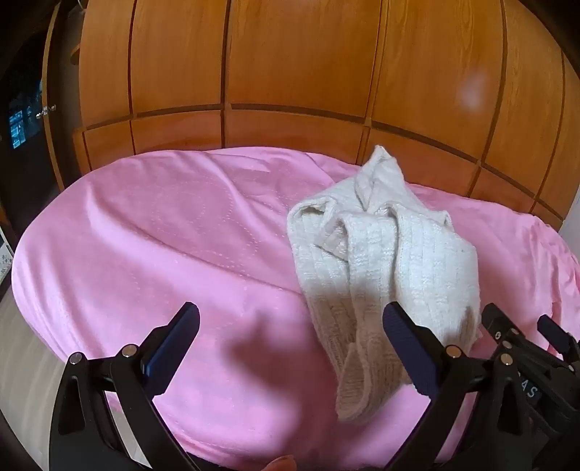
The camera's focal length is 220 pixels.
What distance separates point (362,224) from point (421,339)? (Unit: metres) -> About 0.150 m apart.
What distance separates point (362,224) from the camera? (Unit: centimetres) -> 20.7 cm or so.
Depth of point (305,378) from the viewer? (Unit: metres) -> 0.181 m from the camera.
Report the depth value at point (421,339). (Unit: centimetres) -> 6.9 cm from the camera.
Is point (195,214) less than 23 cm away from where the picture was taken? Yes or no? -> No.
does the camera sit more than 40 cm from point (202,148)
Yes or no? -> Yes.
